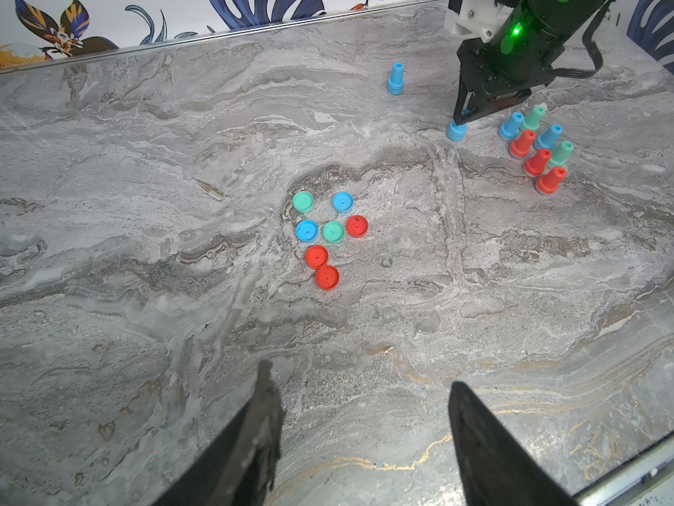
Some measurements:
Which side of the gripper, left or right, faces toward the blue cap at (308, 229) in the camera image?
left
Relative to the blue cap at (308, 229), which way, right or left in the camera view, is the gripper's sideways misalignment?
right
